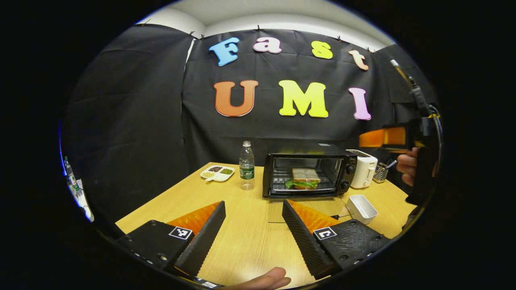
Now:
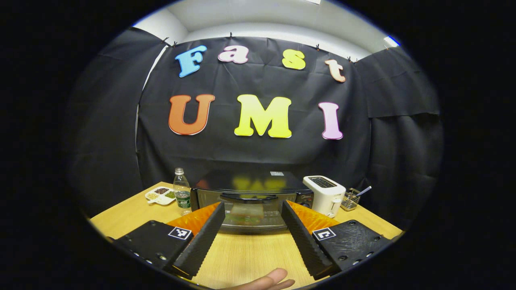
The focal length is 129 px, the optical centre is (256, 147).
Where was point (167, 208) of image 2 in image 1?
[225, 184]
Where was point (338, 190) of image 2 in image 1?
[372, 159]
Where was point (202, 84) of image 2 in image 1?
[244, 71]
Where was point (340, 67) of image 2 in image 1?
[362, 57]
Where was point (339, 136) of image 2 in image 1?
[368, 117]
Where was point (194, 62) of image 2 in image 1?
[230, 52]
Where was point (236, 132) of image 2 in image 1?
[281, 112]
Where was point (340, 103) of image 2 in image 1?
[367, 88]
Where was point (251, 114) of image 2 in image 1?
[292, 96]
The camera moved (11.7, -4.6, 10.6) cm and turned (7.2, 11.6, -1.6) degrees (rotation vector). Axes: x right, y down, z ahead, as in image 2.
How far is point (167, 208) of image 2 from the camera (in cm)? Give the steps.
Same point in image 1: (225, 184)
Lens distortion: too large to triangulate
Depth by eye: about 36.7 cm
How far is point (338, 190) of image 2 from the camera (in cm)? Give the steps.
Same point in image 1: (372, 159)
Lens distortion: too large to triangulate
Depth by eye: about 34.4 cm
